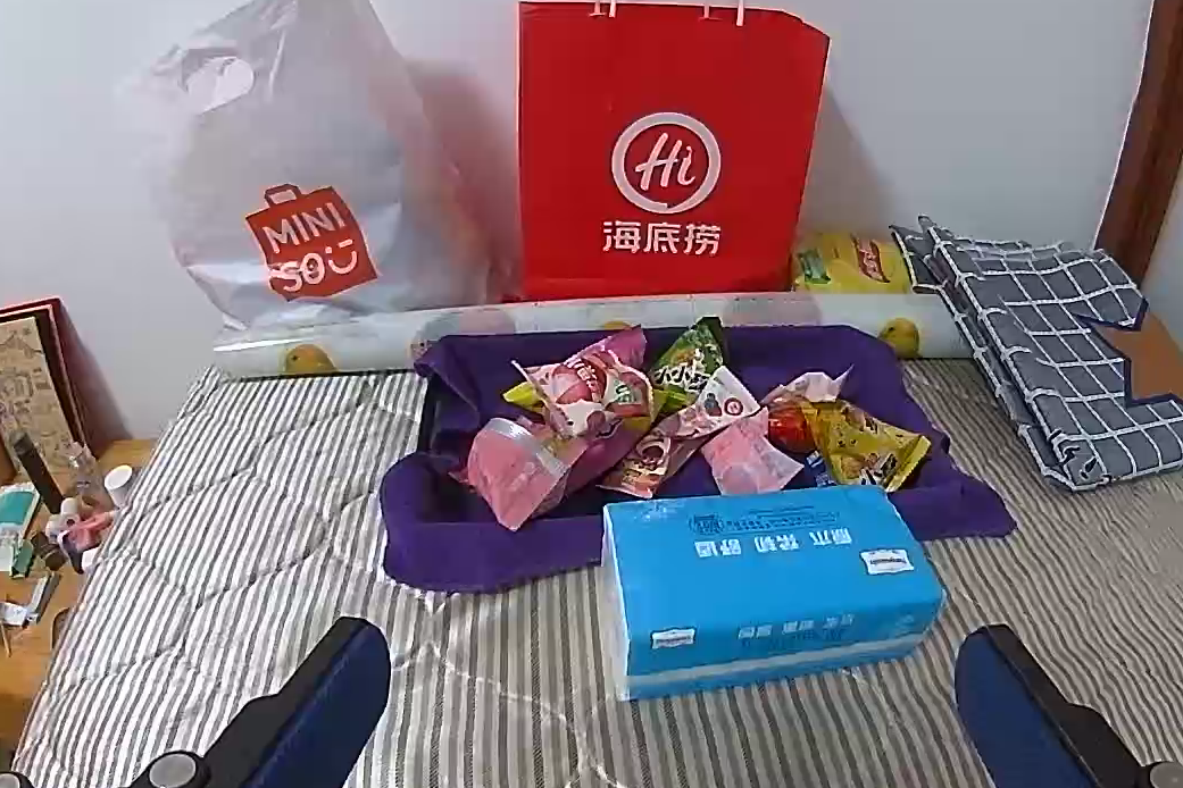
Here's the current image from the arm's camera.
the red paper bag range from camera (meters): 0.506
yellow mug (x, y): not visible
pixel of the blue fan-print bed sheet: not found
blue tissue pack position in the image: x=768, y=591
depth at the white Miniso bag seen at x=285, y=170 (meters): 0.422
